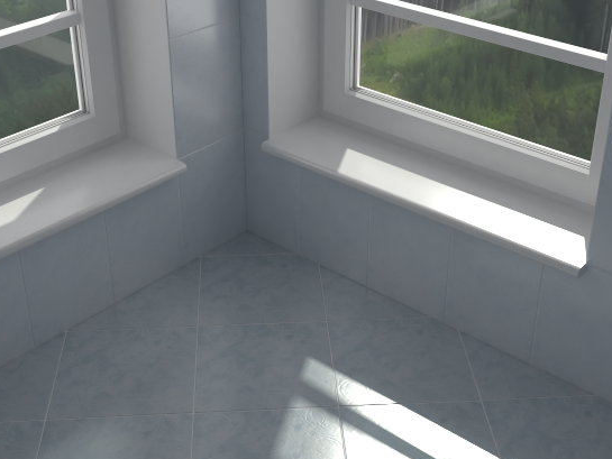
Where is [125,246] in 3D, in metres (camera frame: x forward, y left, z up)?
(2.61, 0.47, -0.04)

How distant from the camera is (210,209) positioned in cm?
282

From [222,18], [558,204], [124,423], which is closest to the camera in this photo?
[124,423]

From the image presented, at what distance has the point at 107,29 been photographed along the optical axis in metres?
2.56

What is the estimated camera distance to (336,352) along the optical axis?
2.48m

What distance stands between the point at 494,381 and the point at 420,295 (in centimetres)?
32

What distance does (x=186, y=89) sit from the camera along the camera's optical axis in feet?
8.48

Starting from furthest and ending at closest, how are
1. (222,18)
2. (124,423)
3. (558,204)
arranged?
(222,18) > (558,204) > (124,423)

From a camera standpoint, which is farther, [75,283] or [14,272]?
[75,283]

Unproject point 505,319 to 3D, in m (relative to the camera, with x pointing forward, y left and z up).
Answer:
(2.43, -0.49, -0.22)

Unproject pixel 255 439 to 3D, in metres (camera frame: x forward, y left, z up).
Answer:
(2.21, 0.11, -0.46)

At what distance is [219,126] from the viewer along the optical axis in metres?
2.73

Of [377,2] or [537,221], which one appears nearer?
[537,221]

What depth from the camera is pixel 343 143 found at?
2.73 m

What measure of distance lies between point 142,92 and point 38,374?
77 centimetres

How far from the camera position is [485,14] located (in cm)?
238

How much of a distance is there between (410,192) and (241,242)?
64cm

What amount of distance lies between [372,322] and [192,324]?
0.46 metres

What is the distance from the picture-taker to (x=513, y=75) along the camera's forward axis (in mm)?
2391

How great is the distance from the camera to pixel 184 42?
2521 mm

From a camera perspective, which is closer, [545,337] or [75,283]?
[545,337]

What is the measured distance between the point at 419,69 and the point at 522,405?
89cm

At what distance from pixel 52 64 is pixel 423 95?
0.95 meters
